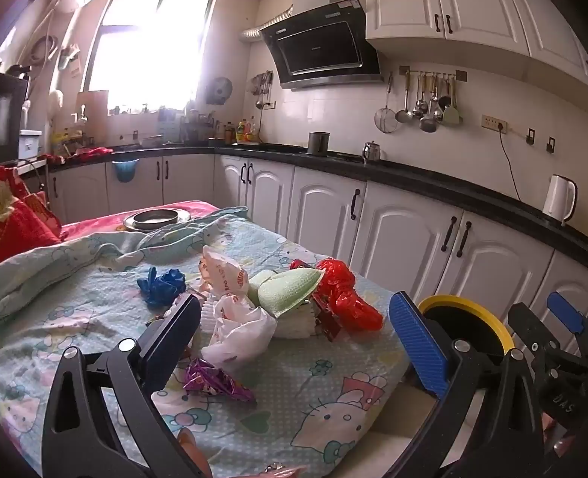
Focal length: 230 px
Prompt: Would point (x=333, y=323) be more than 0.7 m from the camera in this shot?
Response: No.

Prompt: How far back from the lens is point (x=125, y=100)? Give it in metres.
Response: 1.325 m.

Prompt: Is point (x=189, y=85) less than 4 m away from where the picture was taken?
Response: Yes.

Prompt: Point (x=203, y=262) is how far from the camera? Give it in metres.
Response: 0.281 m.

Prompt: What depth would a depth sensor at the camera report for point (x=473, y=331)? Give it in metres.
Response: 0.417 m.

Prompt: Is point (x=453, y=245) farther from the camera than point (x=398, y=161), or is it the other way around?
Response: Point (x=398, y=161).

